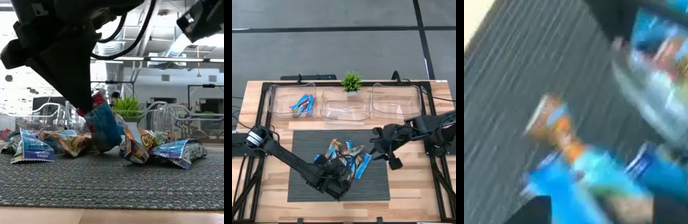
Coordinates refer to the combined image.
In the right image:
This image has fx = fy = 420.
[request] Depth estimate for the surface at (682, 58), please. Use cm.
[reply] roughly 31.7 cm
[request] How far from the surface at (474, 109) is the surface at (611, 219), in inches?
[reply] roughly 5.4 in
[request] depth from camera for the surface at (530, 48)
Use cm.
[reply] roughly 35.3 cm
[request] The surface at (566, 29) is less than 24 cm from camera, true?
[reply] no
